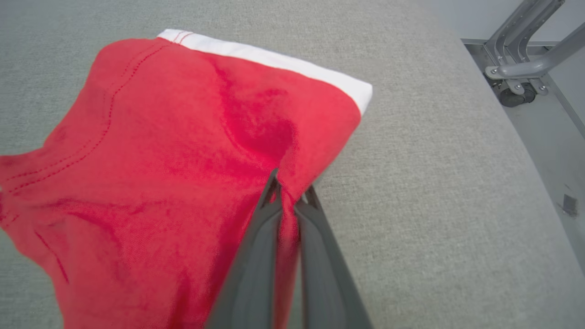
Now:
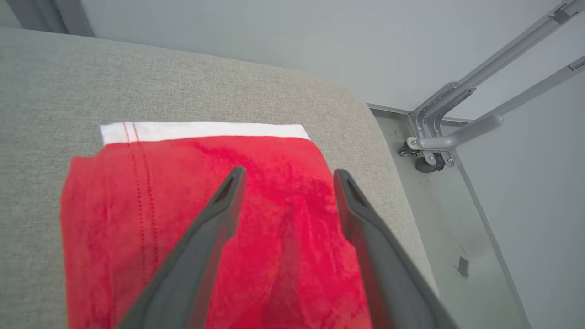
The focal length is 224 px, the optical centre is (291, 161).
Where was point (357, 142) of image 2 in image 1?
[422, 21]
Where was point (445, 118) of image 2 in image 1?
[530, 43]
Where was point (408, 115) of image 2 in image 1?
[484, 45]
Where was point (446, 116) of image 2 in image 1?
[532, 41]
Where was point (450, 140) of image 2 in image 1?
[541, 64]
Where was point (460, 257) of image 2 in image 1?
[566, 195]
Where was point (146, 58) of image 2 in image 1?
out of view
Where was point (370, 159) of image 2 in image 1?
[438, 34]
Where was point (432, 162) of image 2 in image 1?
[520, 92]
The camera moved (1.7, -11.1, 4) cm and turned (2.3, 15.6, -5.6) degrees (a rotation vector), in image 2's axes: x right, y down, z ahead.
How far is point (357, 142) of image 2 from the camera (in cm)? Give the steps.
In image 1: (422, 21)
Lens distortion: small
Corrected for the turn = (422, 21) rotated by (-2.3, -15.6, 5.6) degrees = (359, 57)
Parallax in y = 57 - 142 = -85 px
Pixels from centre = 57 - 161 = -104 px
Depth = (focal length × move down - pixels from centre × move ahead) / parallax = (224 × (-11.1) - (-104) × 4) / (-85) = (-2486.4 - (-416)) / (-85) = -2070.4 / (-85) = 24.4 cm
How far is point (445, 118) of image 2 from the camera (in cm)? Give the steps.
In image 1: (530, 43)
Lens distortion: too large to triangulate
Depth ≈ 76.2 cm
